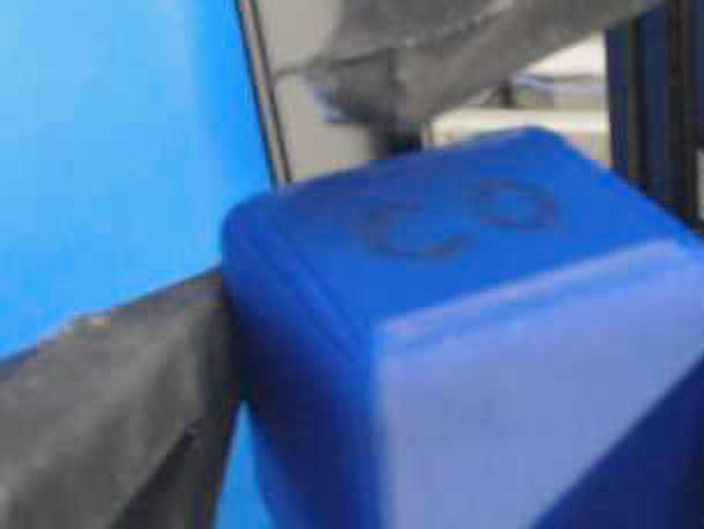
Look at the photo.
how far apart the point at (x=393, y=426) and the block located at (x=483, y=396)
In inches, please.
0.3 inches
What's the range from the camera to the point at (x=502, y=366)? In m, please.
0.131 meters
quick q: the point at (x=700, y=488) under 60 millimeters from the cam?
Nope
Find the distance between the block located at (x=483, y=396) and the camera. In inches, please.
5.2 inches
